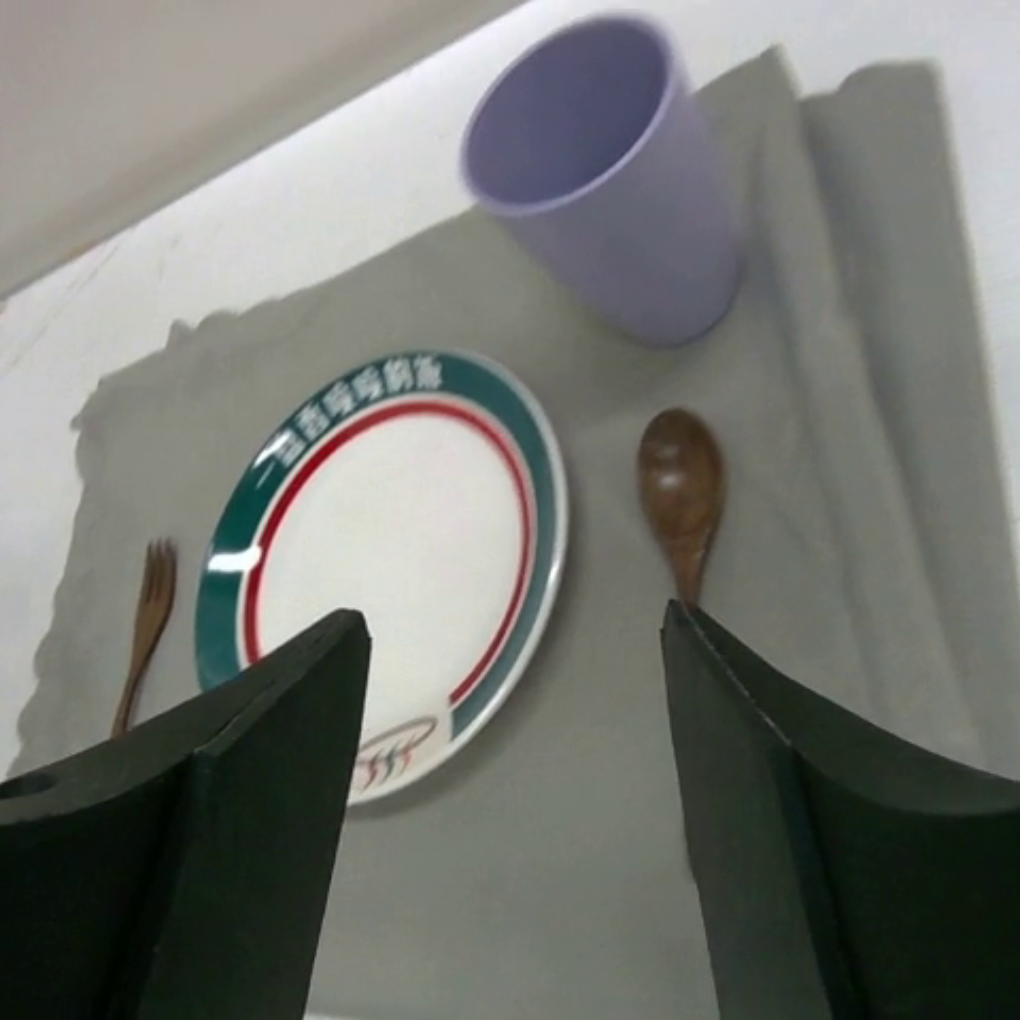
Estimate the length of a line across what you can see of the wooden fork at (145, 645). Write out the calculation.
Actual span ≈ 9.2 cm
Edges: (133, 710), (166, 541)
Span in pixels = √((166 − 133)² + (710 − 541)²) = 172 px
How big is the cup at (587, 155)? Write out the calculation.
Actual span ≈ 11.7 cm
Edges: (538, 45), (671, 343)
Span in pixels = √((671 − 538)² + (343 − 45)²) = 326 px
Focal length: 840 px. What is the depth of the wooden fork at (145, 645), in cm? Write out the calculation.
Depth = focal length × actual span / span in pixels = 840 × 9.2 / 172 = 44.9 cm
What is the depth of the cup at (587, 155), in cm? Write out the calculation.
Depth = focal length × actual span / span in pixels = 840 × 11.7 / 326 = 30.1 cm
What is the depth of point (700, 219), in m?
0.282
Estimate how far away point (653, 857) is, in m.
0.273
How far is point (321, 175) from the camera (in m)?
0.540
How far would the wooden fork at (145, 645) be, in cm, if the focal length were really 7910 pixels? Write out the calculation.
Depth = focal length × actual span / span in pixels = 7910 × 9.2 / 172 = 423.1 cm
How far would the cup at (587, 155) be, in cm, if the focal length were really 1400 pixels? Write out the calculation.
Depth = focal length × actual span / span in pixels = 1400 × 11.7 / 326 = 50.2 cm
